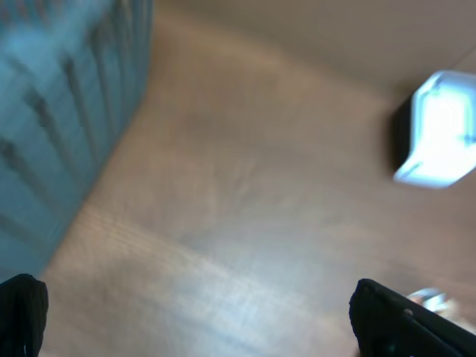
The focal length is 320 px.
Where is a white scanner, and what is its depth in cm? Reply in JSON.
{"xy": [447, 130], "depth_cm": 42.4}
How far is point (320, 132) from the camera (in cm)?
49.2
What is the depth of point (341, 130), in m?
0.50
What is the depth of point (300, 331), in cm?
38.0
